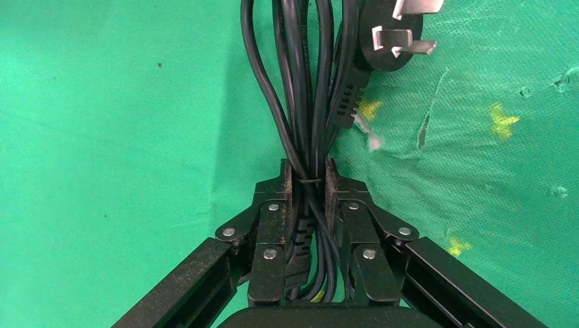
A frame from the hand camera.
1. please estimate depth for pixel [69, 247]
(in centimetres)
Approximately 26.9 centimetres.
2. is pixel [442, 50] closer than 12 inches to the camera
Yes.
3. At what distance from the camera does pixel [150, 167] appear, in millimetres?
Approximately 216 millimetres.
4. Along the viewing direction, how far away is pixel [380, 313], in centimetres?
Approximately 7.0 centimetres.
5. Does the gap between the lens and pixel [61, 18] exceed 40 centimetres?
No.
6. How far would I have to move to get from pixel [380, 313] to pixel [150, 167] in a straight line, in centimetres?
Approximately 19.4 centimetres.
